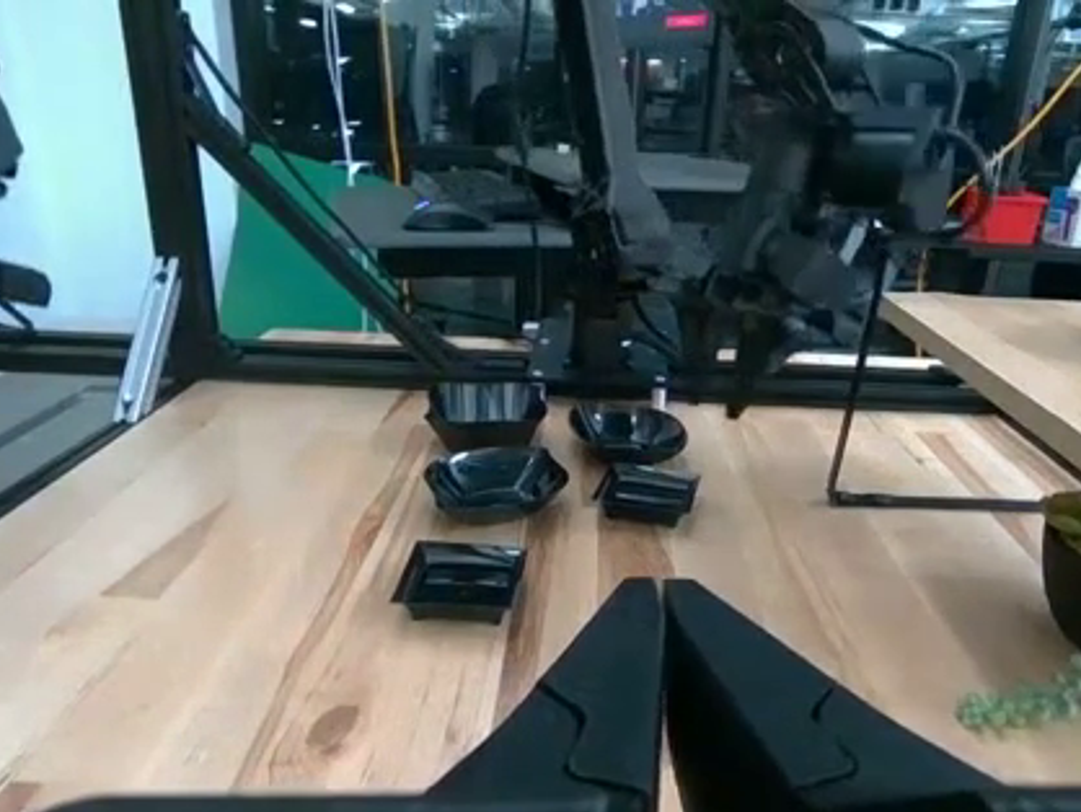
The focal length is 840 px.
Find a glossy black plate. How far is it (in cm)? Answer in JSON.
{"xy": [497, 487], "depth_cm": 51.1}
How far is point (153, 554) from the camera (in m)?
0.463
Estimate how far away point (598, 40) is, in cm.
63.9
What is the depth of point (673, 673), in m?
0.087
